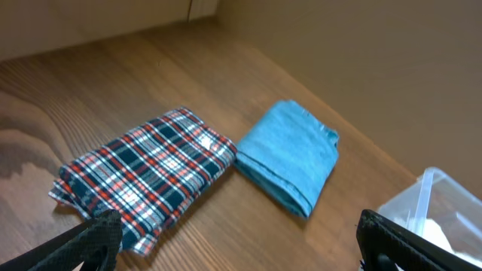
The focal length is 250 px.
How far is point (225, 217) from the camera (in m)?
0.385
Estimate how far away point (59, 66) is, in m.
0.453
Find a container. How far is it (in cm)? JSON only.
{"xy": [436, 203], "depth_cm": 44.6}
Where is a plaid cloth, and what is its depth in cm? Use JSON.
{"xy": [147, 173], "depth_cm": 33.3}
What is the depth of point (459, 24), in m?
0.432
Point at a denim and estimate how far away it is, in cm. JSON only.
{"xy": [290, 153], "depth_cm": 45.5}
